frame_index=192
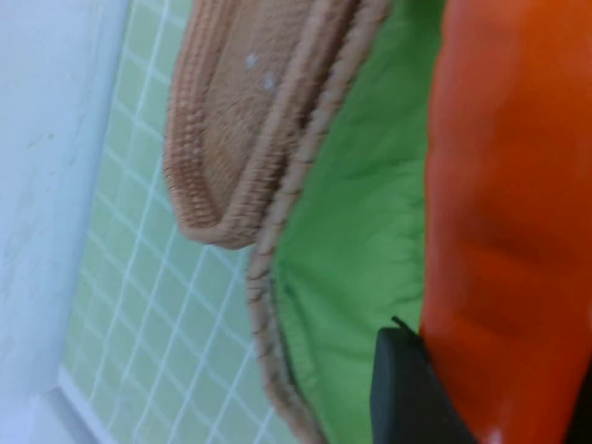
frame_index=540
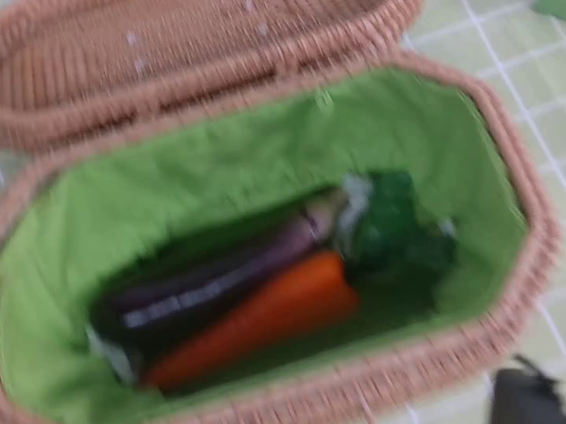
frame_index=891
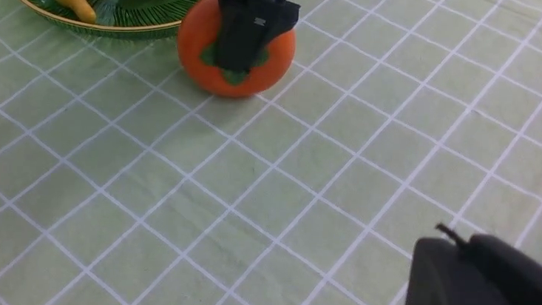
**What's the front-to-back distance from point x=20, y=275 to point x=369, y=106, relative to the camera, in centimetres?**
Around 12.8 cm

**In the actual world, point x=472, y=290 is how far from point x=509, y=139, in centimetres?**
Around 45.2 cm

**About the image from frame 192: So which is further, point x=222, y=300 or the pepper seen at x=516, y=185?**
Point x=222, y=300

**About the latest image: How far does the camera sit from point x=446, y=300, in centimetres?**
Around 10.0 cm

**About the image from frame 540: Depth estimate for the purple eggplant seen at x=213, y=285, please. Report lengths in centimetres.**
Around 38.2 cm

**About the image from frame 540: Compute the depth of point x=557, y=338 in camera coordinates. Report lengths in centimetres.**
Around 40.9 cm

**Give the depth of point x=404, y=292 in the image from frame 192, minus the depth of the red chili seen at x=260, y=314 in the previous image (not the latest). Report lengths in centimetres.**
-12.4 cm

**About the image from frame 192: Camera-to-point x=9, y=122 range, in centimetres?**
Around 46.8 cm

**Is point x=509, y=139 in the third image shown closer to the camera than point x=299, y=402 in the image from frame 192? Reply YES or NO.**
NO

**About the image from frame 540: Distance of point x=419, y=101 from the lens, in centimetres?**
Around 33.9 cm

